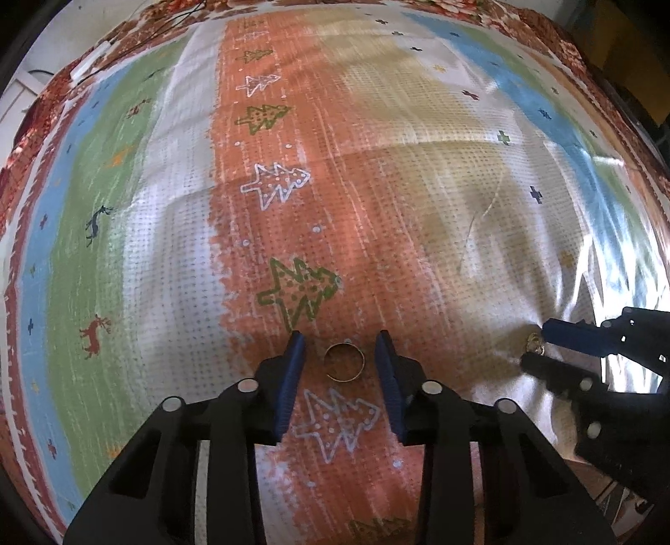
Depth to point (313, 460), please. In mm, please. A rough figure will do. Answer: 98 millimetres
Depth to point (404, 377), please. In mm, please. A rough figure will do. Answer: 82 millimetres
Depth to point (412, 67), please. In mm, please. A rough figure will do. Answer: 190 millimetres
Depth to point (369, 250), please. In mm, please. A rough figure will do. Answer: 133 millimetres
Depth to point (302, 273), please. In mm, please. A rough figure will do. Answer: 128 millimetres
